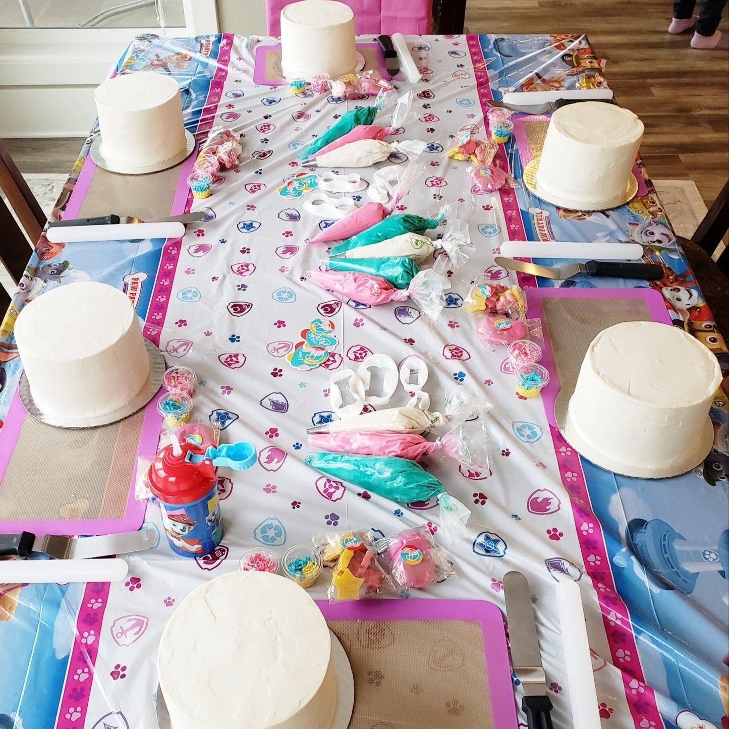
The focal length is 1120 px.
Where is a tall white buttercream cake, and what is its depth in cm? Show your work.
Location: (643, 400)
Opposite edges: (616, 471), (671, 327)
Size in pixels = √((671 - 616)² + (471 - 327)²) = 154 px
Real size ≈ 16.5 cm
Depth = focal length × real size / size in pixels = 1120 × 16.5 / 154 = 120.0 cm
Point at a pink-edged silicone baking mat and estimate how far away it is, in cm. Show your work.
Location: (583, 325)
Opposite edges: (541, 361), (652, 288)
Size in pixels = √((652 - 541)² + (361 - 288)²) = 133 px
Real size ≈ 16.3 cm
Depth = focal length × real size / size in pixels = 1120 × 16.3 / 133 = 137.3 cm
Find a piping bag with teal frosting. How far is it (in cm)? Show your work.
Location: (394, 483)
Opposite edges: (311, 453), (469, 515)
Size in pixels = √((469 - 311)² + (515 - 453)²) = 170 px
Real size ≈ 18.0 cm
Depth = focal length × real size / size in pixels = 1120 × 18.0 / 170 = 118.6 cm
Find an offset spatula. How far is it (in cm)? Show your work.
Location: (586, 269)
Opposite edges: (497, 265), (662, 272)
Size in pixels = √((662 - 497)² + (272 - 265)²) = 165 px
Real size ≈ 20.8 cm
Depth = focal length × real size / size in pixels = 1120 × 20.8 / 165 = 141.2 cm
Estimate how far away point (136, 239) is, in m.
1.474
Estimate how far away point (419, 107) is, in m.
1.752
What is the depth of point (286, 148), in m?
1.657
